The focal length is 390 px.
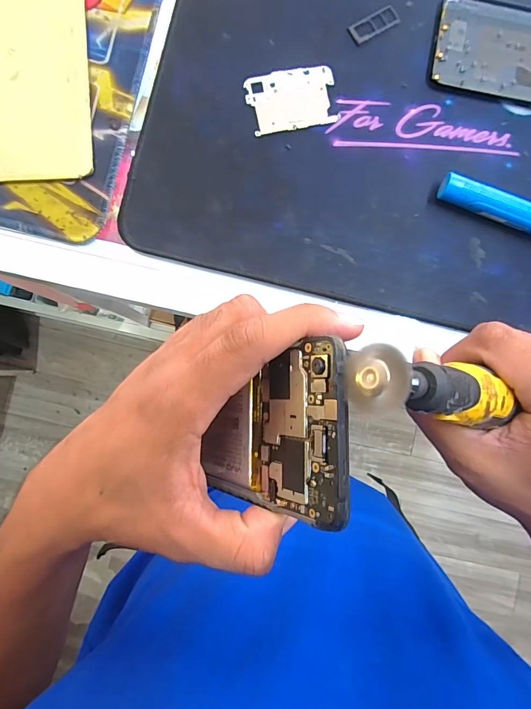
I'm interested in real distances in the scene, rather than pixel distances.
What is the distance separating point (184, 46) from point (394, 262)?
0.224 metres

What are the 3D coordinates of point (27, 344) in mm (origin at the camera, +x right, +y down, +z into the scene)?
(-770, -33, 1267)

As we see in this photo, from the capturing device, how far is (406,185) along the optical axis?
28.9 cm

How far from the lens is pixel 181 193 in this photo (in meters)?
0.283

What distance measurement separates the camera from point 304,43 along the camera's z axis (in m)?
0.292

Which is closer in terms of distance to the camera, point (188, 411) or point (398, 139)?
point (188, 411)

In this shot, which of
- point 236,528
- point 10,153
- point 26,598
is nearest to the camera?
point 236,528

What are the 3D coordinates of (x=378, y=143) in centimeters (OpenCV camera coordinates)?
(8.4, -15.7, 29.0)

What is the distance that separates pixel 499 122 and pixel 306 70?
15.1cm

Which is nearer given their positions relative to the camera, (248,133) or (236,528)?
(236,528)

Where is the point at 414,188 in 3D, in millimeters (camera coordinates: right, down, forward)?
(111, -123, 289)

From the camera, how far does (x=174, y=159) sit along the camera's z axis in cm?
28.2

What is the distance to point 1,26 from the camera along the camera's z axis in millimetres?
279

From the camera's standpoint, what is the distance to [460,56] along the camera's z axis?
29.5cm

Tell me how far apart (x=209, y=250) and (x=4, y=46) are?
204 millimetres

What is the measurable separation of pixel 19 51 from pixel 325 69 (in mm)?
221

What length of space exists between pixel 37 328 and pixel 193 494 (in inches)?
51.77

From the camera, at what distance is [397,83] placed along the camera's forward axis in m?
0.293

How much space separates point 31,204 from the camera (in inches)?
10.89

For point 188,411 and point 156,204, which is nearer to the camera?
point 188,411

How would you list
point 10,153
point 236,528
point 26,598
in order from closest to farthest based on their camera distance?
point 236,528, point 26,598, point 10,153

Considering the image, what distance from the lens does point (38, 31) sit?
0.280m

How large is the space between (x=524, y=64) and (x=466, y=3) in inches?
2.54
